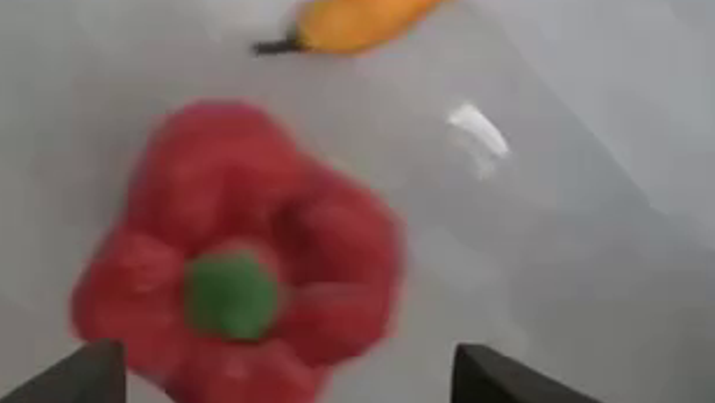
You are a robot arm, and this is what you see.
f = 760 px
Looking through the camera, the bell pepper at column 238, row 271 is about 15 cm away.
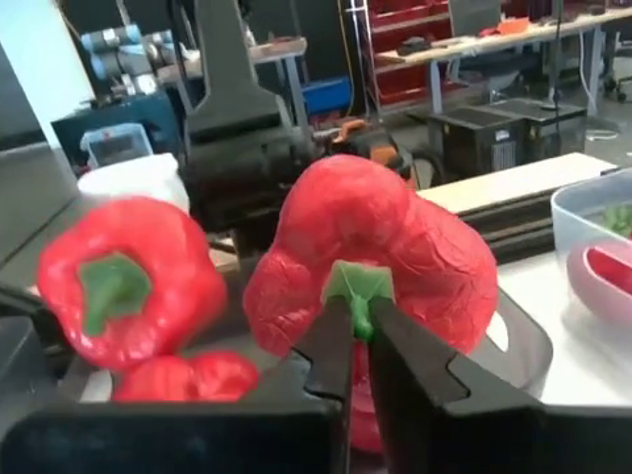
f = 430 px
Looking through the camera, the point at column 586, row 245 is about 22 cm away.
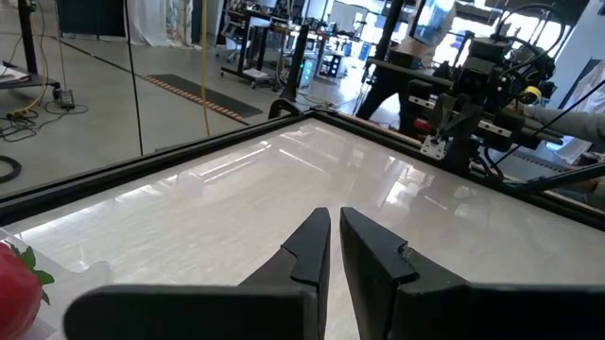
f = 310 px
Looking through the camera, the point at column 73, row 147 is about 194 cm away.
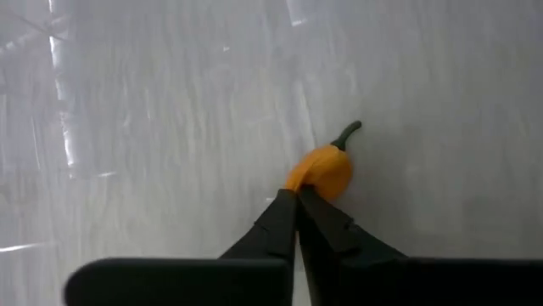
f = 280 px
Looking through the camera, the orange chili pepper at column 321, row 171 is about 10 cm away.
